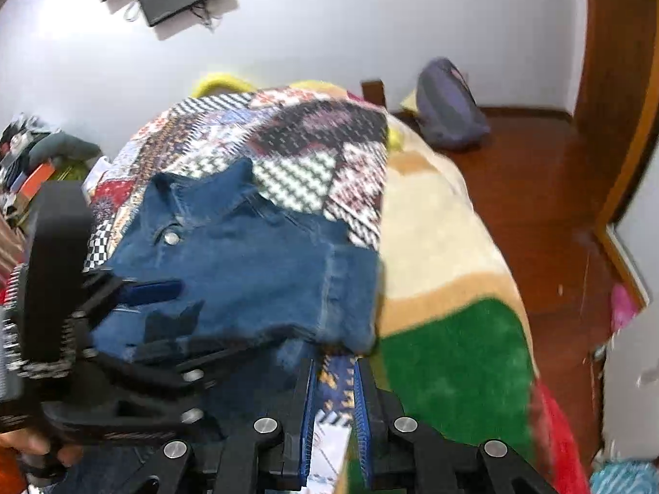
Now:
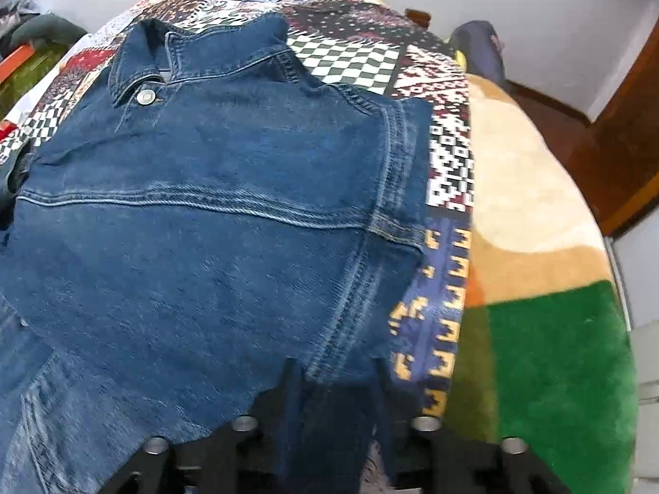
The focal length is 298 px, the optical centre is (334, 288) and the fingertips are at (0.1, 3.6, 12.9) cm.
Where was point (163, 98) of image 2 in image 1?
[183, 238]
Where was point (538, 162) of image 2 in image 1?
[438, 218]
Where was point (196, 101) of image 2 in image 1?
[204, 239]
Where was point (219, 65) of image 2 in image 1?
[213, 210]
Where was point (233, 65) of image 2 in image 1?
[221, 209]
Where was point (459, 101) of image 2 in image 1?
[376, 191]
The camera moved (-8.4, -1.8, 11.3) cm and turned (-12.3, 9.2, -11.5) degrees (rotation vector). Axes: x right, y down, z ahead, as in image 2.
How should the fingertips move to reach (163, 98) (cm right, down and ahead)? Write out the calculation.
In image 1: (183, 238)
Lens distortion: too large to triangulate
Estimated depth ≈ 18.7 cm
Right of the camera ≈ -14.9 cm
Down from the camera ≈ -16.5 cm
Offset = (right, down, depth) − fingertips = (-14.9, -16.5, 18.7) − (0.1, 3.6, 12.9) = (-15.0, -20.1, 5.8) cm
Between the fingers? no
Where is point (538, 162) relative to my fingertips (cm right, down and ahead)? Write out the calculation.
In image 1: (438, 218)
Lens distortion: too large to triangulate
Estimated depth ≈ 18.5 cm
Right of the camera ≈ 16.7 cm
Down from the camera ≈ -10.4 cm
Offset = (right, down, depth) − fingertips = (16.7, -10.4, 18.5) − (0.1, 3.6, 12.9) = (16.6, -14.0, 5.6) cm
Between the fingers? no
